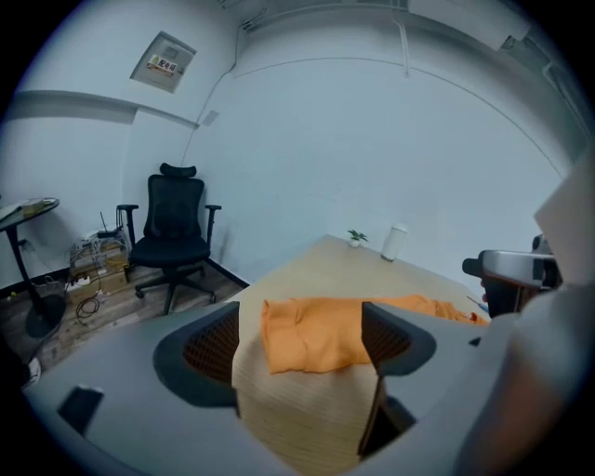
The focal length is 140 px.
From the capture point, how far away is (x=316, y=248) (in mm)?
543

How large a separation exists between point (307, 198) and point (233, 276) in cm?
100.5

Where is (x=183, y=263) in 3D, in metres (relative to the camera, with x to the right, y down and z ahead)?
(-0.721, 0.164, 0.718)

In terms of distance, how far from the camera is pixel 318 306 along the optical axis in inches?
8.43

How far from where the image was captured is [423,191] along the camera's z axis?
2.034ft

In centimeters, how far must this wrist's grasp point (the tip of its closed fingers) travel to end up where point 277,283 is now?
17.3

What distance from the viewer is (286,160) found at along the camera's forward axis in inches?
35.06

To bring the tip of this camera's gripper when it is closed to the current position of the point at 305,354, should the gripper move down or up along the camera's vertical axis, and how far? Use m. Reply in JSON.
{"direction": "down", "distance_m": 0.086}

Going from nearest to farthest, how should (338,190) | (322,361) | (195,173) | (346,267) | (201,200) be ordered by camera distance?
(322,361) < (346,267) < (338,190) < (195,173) < (201,200)

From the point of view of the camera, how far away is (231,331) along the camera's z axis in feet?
0.28

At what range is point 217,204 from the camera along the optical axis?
1206mm

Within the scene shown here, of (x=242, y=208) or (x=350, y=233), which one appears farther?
(x=242, y=208)

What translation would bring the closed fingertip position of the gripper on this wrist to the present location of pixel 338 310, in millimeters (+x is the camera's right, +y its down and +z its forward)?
(58, 73, 109)

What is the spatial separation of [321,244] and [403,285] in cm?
35.3

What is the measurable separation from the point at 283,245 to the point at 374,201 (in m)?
0.66

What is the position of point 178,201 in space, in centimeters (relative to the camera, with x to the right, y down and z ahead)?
(-104.8, -31.1, 97.7)

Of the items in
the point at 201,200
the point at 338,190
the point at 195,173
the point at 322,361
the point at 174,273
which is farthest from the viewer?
the point at 201,200

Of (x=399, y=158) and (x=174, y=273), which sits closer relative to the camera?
(x=399, y=158)

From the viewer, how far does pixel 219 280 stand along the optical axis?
1.23 metres

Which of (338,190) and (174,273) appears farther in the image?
(174,273)

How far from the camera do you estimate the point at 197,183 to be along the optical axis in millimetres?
1110

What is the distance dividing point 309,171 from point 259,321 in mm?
873

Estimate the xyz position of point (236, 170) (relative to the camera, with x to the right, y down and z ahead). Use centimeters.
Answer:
(-53.4, -56.2, 106.2)

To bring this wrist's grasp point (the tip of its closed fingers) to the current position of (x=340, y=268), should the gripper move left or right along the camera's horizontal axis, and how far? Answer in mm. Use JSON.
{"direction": "right", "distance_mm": 119}

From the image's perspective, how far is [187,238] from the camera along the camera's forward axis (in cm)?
96.1

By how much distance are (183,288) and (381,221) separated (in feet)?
5.22

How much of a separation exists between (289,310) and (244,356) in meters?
0.08
